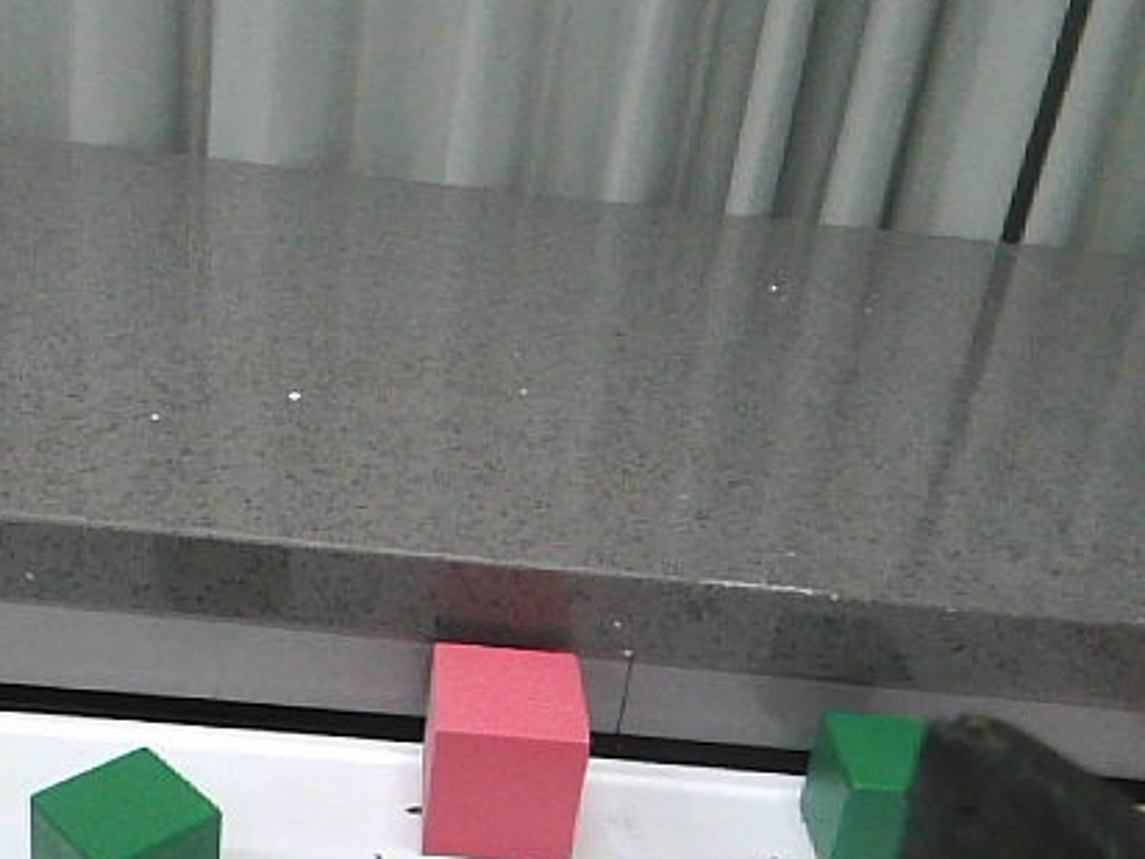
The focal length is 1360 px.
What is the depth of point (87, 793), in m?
0.474
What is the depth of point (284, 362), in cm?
72.8
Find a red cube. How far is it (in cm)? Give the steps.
Position in the image: (509, 749)
Endpoints: (424, 748), (591, 758)
Apparent size = √((591 − 424)² + (758 − 748)²) = 167 px
True size ≈ 6.3 cm
Depth = focal length × true size ÷ apparent size = 1360 × 6.3 ÷ 167 = 51.3 cm
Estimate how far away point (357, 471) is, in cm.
62.0
